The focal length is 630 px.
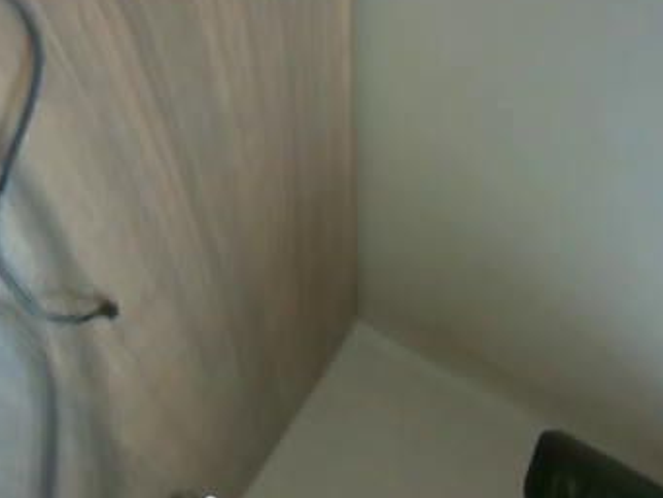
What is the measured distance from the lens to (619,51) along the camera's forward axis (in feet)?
1.555

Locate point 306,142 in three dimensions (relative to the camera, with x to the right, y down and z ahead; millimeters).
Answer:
(-25, -97, 577)

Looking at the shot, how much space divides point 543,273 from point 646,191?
178 millimetres

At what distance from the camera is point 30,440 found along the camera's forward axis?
396 millimetres

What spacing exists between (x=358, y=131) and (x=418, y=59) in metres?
0.131

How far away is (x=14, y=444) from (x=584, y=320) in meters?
0.604

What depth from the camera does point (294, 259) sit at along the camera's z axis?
2.234 feet

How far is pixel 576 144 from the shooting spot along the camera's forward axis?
561 mm

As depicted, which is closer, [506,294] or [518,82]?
[518,82]

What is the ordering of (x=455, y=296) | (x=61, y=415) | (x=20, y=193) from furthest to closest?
(x=455, y=296), (x=61, y=415), (x=20, y=193)

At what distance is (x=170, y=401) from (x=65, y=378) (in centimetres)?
17.1

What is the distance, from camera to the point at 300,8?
0.467 metres

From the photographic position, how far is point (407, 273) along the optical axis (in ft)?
2.855

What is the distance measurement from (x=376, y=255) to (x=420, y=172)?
0.208m

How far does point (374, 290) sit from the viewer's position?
3.152 feet

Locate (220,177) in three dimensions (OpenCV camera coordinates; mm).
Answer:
(-84, -54, 470)

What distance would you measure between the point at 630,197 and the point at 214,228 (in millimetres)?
353

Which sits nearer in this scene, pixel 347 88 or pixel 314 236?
pixel 347 88

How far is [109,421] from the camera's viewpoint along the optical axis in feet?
1.575

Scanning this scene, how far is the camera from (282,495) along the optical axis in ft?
3.057

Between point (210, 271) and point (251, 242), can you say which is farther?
point (251, 242)

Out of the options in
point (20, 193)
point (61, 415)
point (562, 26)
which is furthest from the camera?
point (562, 26)

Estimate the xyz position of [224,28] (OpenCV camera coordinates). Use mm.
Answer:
(-68, -141, 394)
